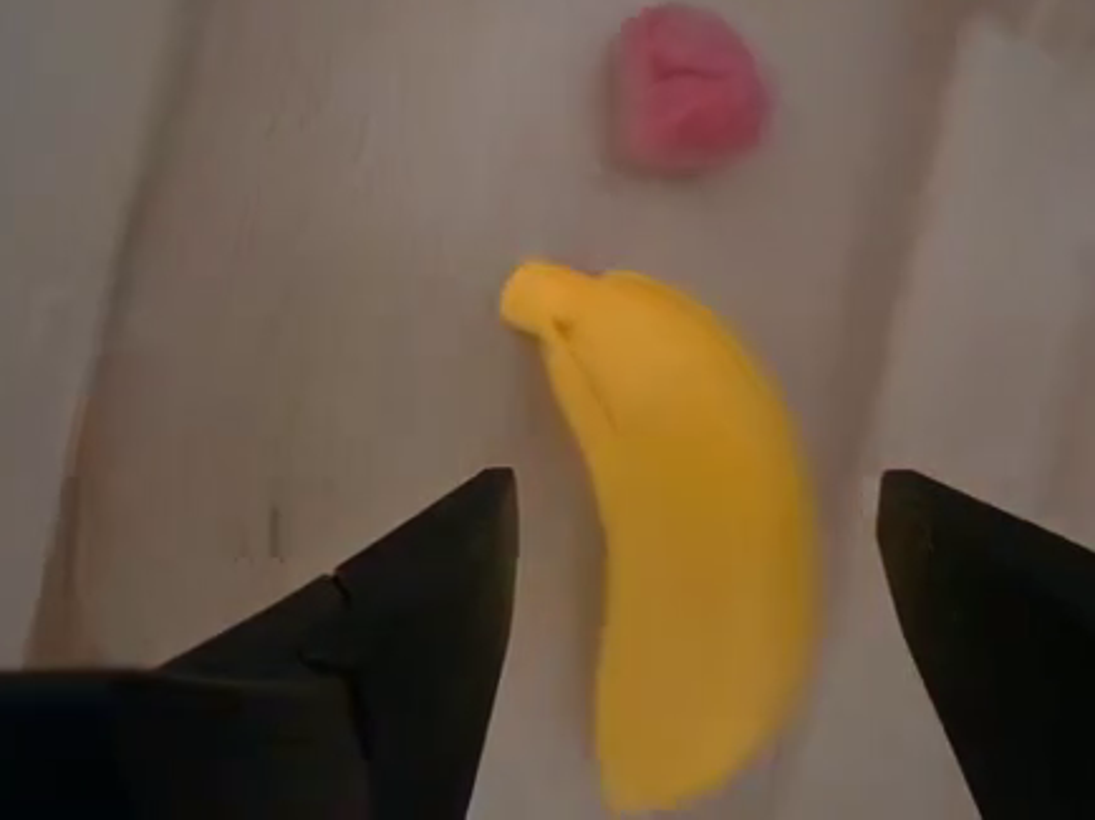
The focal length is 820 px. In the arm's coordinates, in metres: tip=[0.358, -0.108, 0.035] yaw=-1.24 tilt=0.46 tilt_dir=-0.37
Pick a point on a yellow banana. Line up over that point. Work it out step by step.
Yellow banana: pixel (682, 518)
Spot straight below the gripper: (645, 491)
Gap right in the image ≈ 0.006 m
Gap up in the image ≈ -0.005 m
Image right, in the arm's axes = (cos(yaw), sin(yaw)) = (cos(-1.24), sin(-1.24)) = (0.325, -0.946)
Image up, in the arm's axes = (-sin(yaw), cos(yaw)) = (0.946, 0.325)
Move = gap right * image right + gap up * image up = 0.006 * (0.325, -0.946) + (-0.005) * (0.946, 0.325) = (-0.003, -0.007) m
New position = tip + move = (0.358, -0.108) + (-0.003, -0.007) = (0.355, -0.115) m
Distance to move = sqrt((-0.003)^2 + (-0.007)^2) = 0.008 m
Lined up before the move (within 0.02 m)? 0.008 < 0.02, so yes
